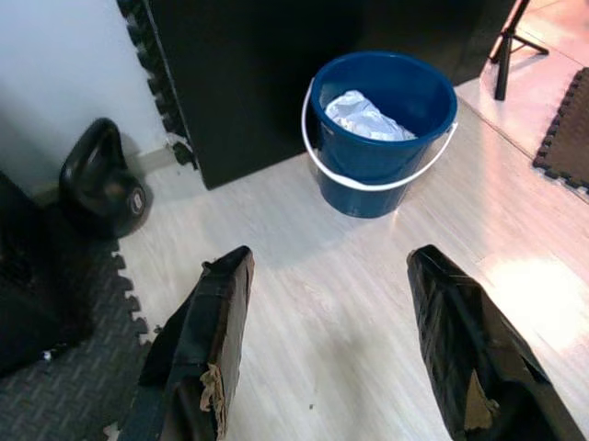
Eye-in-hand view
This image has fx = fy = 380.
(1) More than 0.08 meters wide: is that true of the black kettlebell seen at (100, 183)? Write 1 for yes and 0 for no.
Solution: 1
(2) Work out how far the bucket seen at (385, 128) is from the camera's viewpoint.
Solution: 33.8 inches
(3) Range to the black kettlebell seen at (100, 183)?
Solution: 30.4 inches
